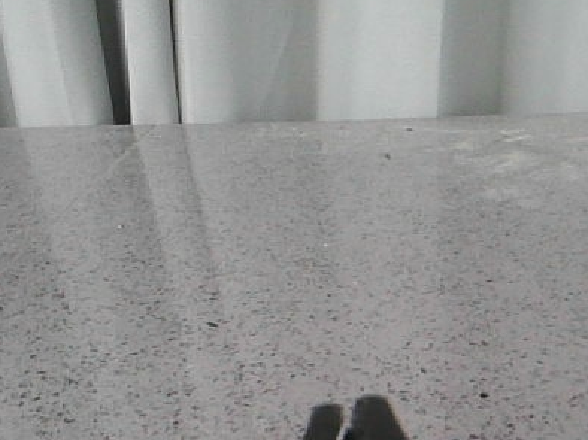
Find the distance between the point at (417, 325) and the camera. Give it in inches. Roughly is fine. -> The estimated depth of the point at (417, 325) from the camera is 13 inches.
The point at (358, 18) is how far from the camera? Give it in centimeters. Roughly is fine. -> The distance from the camera to the point at (358, 18) is 63 centimeters.
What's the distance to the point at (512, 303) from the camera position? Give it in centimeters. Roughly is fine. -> The estimated depth of the point at (512, 303) from the camera is 33 centimeters.
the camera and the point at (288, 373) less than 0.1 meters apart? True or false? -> false
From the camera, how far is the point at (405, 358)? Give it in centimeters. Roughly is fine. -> The depth of the point at (405, 358) is 29 centimeters.
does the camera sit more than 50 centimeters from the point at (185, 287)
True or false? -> false
